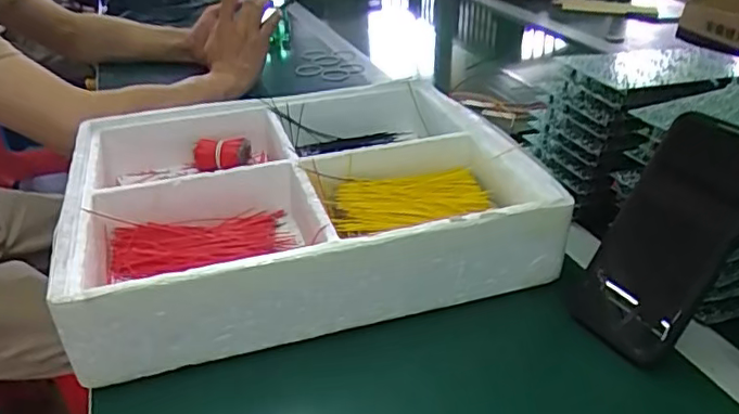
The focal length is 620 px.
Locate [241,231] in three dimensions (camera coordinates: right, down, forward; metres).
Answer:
(-0.113, 0.022, 0.544)

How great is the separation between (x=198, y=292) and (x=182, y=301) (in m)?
0.012

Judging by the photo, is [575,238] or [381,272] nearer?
[381,272]

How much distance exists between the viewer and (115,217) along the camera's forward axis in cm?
52.3

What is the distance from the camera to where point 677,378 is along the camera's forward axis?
0.408 metres

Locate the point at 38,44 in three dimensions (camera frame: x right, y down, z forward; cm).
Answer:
(-62.7, -30.7, 117.4)

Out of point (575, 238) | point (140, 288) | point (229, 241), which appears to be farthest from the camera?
point (575, 238)

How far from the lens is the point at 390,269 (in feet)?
1.456

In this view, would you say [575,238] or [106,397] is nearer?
[106,397]

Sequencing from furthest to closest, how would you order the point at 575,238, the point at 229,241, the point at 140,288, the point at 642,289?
the point at 575,238
the point at 229,241
the point at 642,289
the point at 140,288

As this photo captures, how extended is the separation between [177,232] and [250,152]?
17.7 cm

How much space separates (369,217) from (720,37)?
0.808 metres

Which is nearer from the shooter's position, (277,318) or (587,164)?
(277,318)

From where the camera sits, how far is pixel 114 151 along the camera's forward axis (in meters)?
0.647

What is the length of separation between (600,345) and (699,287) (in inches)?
2.99

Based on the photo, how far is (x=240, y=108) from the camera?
2.195ft

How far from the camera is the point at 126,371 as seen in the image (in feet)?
1.380

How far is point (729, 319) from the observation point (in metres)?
0.466

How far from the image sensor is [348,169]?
56.6 centimetres

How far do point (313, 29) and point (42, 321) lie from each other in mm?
974

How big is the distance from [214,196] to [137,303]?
0.162 m

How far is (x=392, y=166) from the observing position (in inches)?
22.35

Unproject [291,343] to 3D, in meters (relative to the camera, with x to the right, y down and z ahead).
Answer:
(-0.058, 0.101, 0.456)
